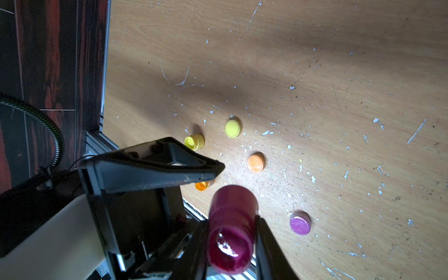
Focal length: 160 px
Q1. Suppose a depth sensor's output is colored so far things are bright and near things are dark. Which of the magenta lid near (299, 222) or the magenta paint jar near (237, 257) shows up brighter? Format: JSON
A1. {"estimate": "the magenta lid"}

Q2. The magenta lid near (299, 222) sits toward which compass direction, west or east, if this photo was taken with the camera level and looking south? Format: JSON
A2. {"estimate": "west"}

